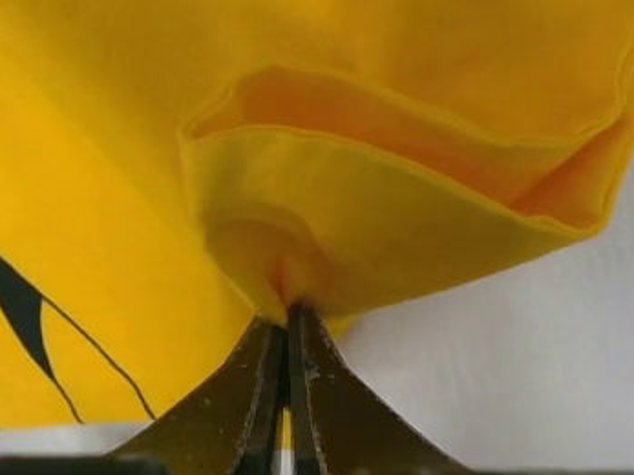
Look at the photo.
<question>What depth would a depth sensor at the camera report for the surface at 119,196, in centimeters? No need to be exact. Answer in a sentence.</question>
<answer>The distance from the camera to the surface at 119,196 is 20 cm.</answer>
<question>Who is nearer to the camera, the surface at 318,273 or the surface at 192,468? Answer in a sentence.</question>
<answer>Depth-wise, of the surface at 318,273 and the surface at 192,468, the nearer is the surface at 192,468.</answer>
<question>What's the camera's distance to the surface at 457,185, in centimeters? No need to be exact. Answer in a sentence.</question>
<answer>Measured from the camera, the surface at 457,185 is 15 cm away.</answer>
